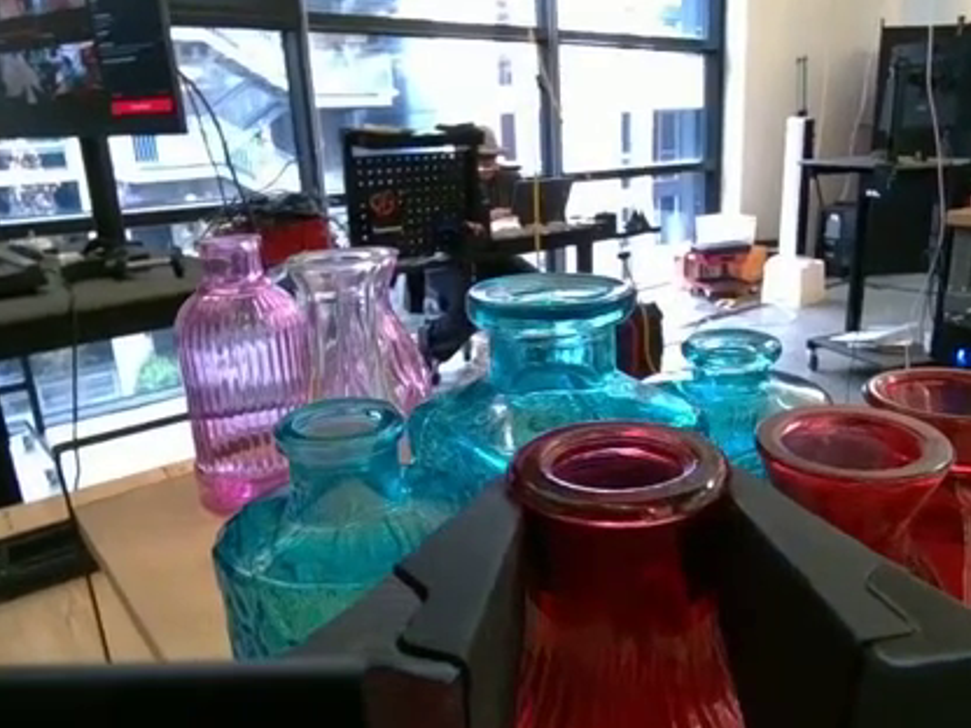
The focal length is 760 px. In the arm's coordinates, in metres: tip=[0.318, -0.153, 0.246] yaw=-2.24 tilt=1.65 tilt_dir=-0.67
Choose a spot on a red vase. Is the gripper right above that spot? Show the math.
Red vase: pixel (629, 705)
Spot straight below the gripper: (621, 506)
Gap right in the picture ≈ -0.001 m
Gap up in the picture ≈ -0.020 m
Picture right, in the arm's axes = (cos(yaw), sin(yaw)) = (cos(-2.24), sin(-2.24)) = (-0.620, -0.784)
Picture up, in the arm's axes = (-sin(yaw), cos(yaw)) = (0.784, -0.620)
Move = gap right * picture right + gap up * picture up = -0.001 * (-0.620, -0.784) + (-0.020) * (0.784, -0.620) = (-0.015, 0.013) m
Target = tip + move = (0.318, -0.153) + (-0.015, 0.013) = (0.303, -0.140) m
Length of the move = sqrt((-0.015)^2 + 0.013^2) = 0.01985 m
Lined up (within 0.02 m)? 0.01985 < 0.02, so yes
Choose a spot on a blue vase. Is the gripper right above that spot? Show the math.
Blue vase: pixel (316, 540)
Spot straight below the gripper: (621, 506)
Gap right in the picture ≈ -0.064 m
Gap up in the picture ≈ 0.052 m, ignoring height (the point only appears below the landing spot because of the viewpoint)
Picture right, in the arm's axes = (cos(yaw), sin(yaw)) = (cos(-2.24), sin(-2.24)) = (-0.620, -0.784)
Picture up, in the arm's axes = (-sin(yaw), cos(yaw)) = (0.784, -0.620)
Move = gap right * picture right + gap up * picture up = -0.064 * (-0.620, -0.784) + 0.052 * (0.784, -0.620) = (0.080, 0.018) m
Target = tip + move = (0.318, -0.153) + (0.080, 0.018) = (0.398, -0.135) m
Length of the move = sqrt(0.080^2 + 0.018^2) = 0.082 m
Lined up (within 0.02 m)? 0.082 >= 0.02, so no
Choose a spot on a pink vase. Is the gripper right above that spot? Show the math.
Pink vase: pixel (239, 325)
Spot straight below the gripper: (621, 506)
Gap right in the picture ≈ -0.155 m
Gap up in the picture ≈ 0.241 m
Picture right, in the arm's axes = (cos(yaw), sin(yaw)) = (cos(-2.24), sin(-2.24)) = (-0.620, -0.784)
Picture up, in the arm's axes = (-sin(yaw), cos(yaw)) = (0.784, -0.620)
Move = gap right * picture right + gap up * picture up = -0.155 * (-0.620, -0.784) + 0.241 * (0.784, -0.620) = (0.285, -0.028) m
Target = tip + move = (0.318, -0.153) + (0.285, -0.028) = (0.603, -0.181) m
Length of the move = sqrt(0.285^2 + (-0.028)^2) = 0.286 m
Lined up (within 0.02 m)? 0.286 >= 0.02, so no
